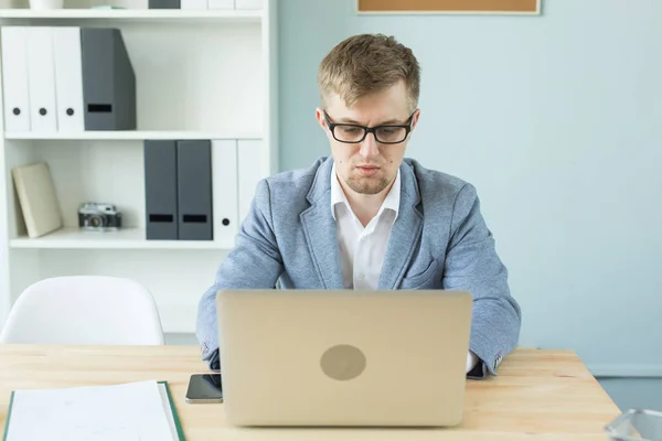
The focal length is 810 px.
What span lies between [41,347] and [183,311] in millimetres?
1276

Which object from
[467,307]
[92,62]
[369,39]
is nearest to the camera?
[467,307]

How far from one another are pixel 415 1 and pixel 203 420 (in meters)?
1.99

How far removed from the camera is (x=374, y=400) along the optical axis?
1171 mm

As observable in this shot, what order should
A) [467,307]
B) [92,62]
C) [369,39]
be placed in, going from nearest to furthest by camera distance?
[467,307] < [369,39] < [92,62]

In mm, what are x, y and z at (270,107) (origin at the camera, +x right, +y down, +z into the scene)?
(-199, -375, 2678)

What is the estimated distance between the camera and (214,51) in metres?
2.86

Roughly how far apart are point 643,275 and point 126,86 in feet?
6.49

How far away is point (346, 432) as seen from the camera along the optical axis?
3.92 ft

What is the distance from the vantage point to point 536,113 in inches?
114

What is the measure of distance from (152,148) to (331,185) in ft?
3.38

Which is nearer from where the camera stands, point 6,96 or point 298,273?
point 298,273

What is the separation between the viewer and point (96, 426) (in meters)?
1.20

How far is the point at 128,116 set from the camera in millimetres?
2764

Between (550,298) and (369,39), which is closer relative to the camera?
(369,39)

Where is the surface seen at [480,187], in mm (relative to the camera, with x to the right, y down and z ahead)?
(548, -119, 2957)

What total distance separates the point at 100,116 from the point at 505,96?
4.62ft

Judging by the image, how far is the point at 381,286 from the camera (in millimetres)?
1752

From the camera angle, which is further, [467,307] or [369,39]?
[369,39]

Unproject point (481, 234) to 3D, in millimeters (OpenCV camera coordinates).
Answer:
(332, 30, 1777)

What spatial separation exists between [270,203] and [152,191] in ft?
3.18

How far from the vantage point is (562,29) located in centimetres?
284

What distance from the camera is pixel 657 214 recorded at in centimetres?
295
